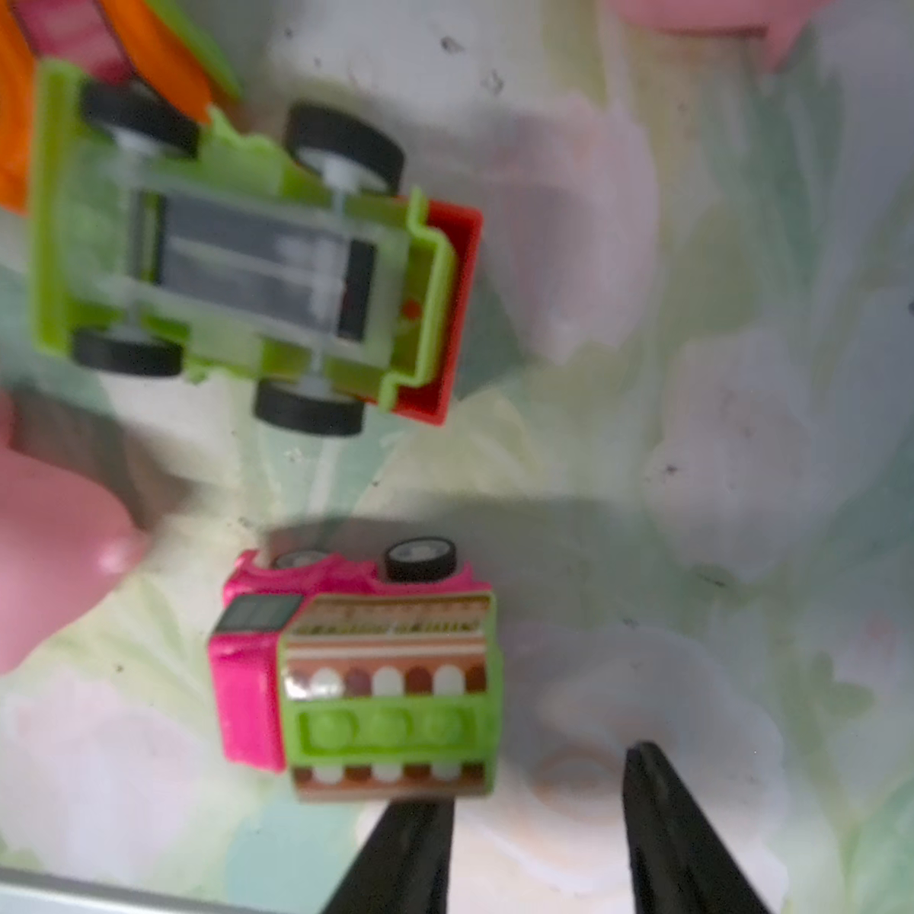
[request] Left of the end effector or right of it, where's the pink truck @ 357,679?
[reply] left
